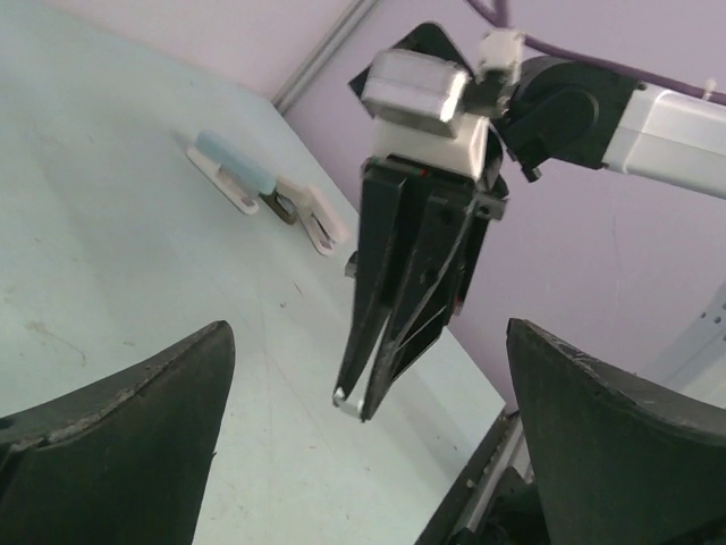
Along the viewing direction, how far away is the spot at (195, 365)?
about 11.7 cm

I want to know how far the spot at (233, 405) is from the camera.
about 37.1 cm

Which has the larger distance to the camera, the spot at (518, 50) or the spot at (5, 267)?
the spot at (5, 267)

